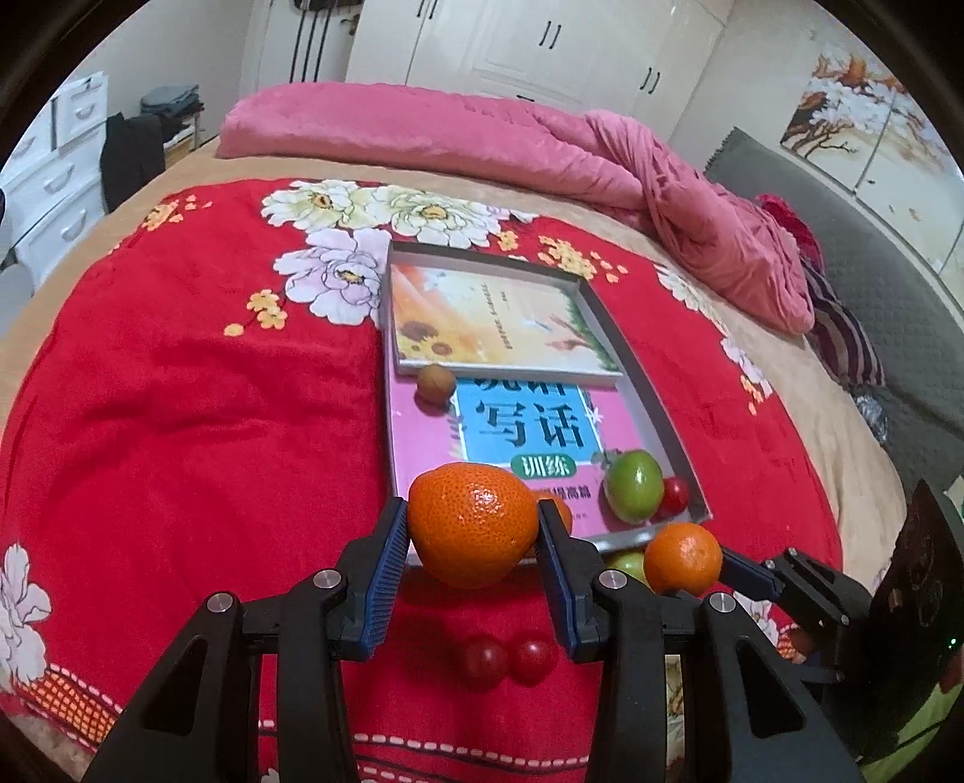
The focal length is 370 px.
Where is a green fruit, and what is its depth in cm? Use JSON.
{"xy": [634, 479], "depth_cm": 22.6}
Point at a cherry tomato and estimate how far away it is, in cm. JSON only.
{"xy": [534, 653], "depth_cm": 16.3}
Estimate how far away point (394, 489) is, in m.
0.19
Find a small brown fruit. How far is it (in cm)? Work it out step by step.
Pixel: (437, 382)
Edge pixels: (417, 375), (452, 394)
Size in pixels = √((452 - 417)² + (394 - 375)²) = 40 px
Actual size ≈ 2.6 cm
Distance from the camera = focal length × actual size / size in pixels = 370 × 2.6 / 40 = 24.1 cm
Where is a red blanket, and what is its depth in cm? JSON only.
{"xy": [196, 433], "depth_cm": 19.5}
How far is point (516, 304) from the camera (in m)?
0.35
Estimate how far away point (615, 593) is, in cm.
7.0
